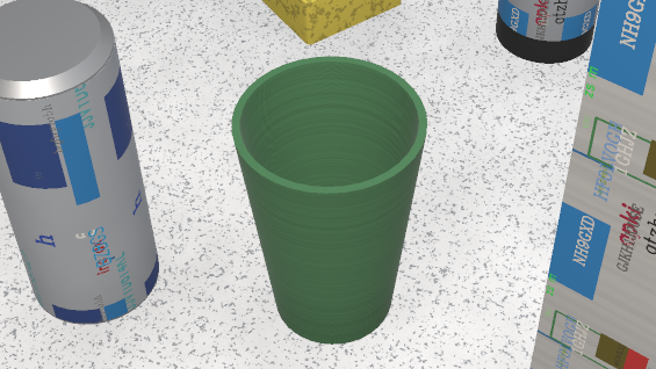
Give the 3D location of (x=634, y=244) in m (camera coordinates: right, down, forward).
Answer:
(0.071, 0.014, 0.268)

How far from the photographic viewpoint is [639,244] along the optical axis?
26.7cm

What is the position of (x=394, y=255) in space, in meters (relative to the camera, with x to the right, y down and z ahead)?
(0.025, 0.027, 0.438)

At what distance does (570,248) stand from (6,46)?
21.0cm

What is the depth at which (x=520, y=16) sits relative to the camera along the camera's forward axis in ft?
1.858

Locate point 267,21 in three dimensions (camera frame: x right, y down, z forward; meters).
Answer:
(-0.032, -0.086, 0.607)

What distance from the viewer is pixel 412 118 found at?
1.371ft

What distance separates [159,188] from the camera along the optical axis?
528mm

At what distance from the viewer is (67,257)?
440 millimetres

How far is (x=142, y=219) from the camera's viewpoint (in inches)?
17.90

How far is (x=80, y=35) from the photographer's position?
39.4 cm

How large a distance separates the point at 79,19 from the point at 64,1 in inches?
0.47

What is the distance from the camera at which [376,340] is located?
46.9 cm

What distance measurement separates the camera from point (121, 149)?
0.420m
